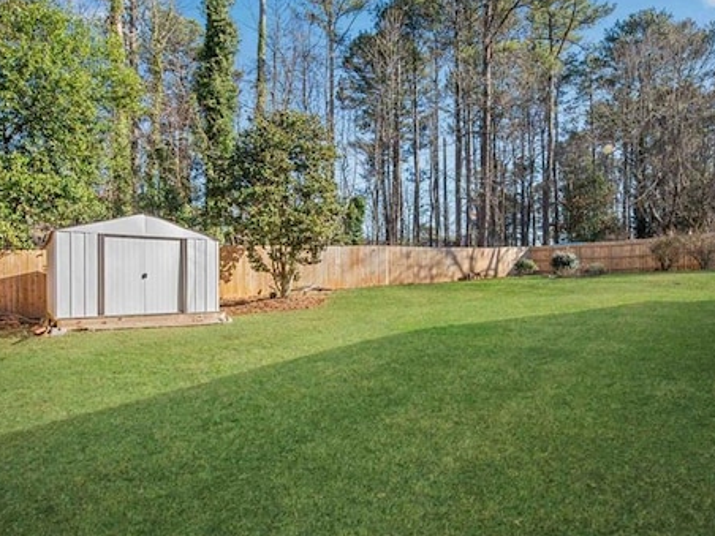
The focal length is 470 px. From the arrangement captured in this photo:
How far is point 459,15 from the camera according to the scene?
19137 millimetres

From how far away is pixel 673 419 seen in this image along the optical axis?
294 centimetres

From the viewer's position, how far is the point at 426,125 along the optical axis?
2214cm

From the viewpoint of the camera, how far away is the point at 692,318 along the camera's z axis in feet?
18.4

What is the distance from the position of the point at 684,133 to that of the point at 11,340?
74.5 feet

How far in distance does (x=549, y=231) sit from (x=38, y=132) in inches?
795

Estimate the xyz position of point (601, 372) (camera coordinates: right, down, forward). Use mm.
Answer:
(2074, 880, 3909)

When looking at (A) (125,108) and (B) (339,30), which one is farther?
(B) (339,30)

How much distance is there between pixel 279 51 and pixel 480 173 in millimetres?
9433

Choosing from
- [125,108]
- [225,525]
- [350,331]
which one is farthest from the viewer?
[125,108]

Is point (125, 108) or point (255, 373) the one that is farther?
point (125, 108)

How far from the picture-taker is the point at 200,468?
2772 mm

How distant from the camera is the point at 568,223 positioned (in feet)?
74.8

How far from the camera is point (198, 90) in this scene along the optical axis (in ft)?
46.7

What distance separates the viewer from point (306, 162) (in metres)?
10.7

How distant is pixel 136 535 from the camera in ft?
7.15

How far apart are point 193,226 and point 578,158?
61.7ft

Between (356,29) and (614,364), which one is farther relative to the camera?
(356,29)

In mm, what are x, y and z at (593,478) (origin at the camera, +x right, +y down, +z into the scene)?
(1217, 1077, 2388)

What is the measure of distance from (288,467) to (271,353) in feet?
9.33

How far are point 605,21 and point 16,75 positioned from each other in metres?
22.2

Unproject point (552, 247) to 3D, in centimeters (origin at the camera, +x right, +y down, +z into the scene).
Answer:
(760, -81, 1781)

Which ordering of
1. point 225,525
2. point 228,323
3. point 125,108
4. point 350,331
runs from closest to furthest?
point 225,525 < point 350,331 < point 228,323 < point 125,108
